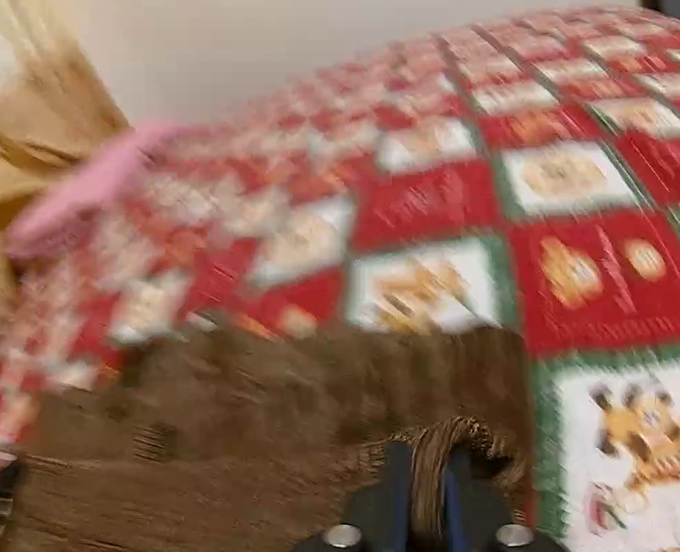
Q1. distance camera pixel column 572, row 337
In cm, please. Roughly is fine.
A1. It's 16 centimetres away.

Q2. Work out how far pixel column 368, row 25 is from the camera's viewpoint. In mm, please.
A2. It's about 1635 millimetres away.

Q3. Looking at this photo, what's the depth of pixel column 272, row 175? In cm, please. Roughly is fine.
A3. Estimated at 51 centimetres.

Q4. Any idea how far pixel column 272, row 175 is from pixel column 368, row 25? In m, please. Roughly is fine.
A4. It's about 1.52 metres.

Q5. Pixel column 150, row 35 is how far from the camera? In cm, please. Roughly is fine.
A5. It's roughly 158 centimetres from the lens.

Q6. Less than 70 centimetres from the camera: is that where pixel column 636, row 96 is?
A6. Yes

